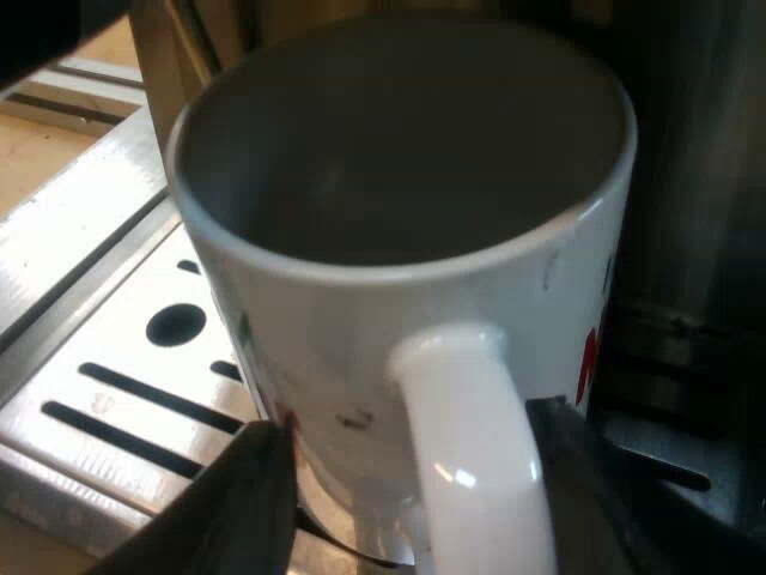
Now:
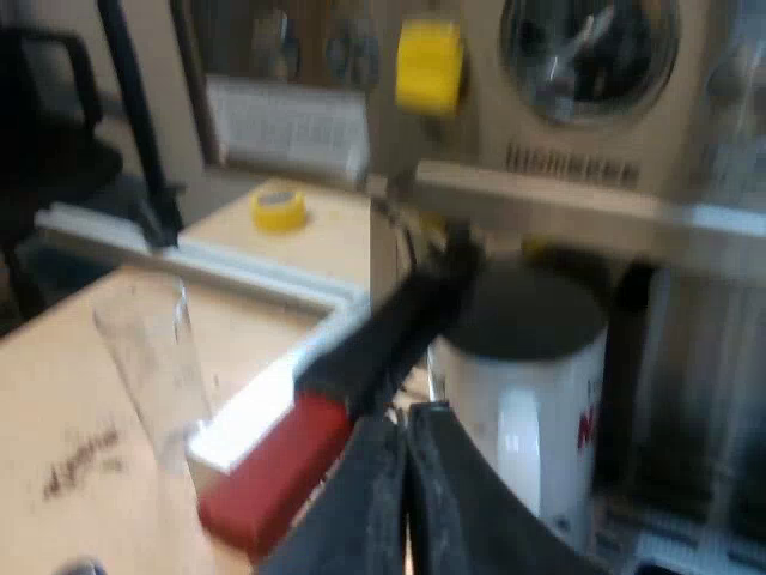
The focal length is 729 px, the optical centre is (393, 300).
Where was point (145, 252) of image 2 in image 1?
out of view
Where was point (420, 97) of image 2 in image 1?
out of view
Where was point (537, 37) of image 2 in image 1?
out of view
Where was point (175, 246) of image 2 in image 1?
out of view
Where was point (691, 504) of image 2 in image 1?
[690, 400]
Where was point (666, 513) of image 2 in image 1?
[647, 418]
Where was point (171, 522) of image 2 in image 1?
out of view
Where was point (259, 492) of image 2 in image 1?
out of view
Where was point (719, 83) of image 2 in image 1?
out of view
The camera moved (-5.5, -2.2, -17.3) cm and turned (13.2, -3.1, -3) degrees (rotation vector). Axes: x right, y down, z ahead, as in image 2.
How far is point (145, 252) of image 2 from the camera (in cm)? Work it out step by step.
Same point in image 1: out of view, so can't triangulate
Depth by eye ≈ 69.8 cm
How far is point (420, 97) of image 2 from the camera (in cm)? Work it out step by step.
Same point in image 1: out of view, so can't triangulate
Depth by eye ≈ 22.4 cm
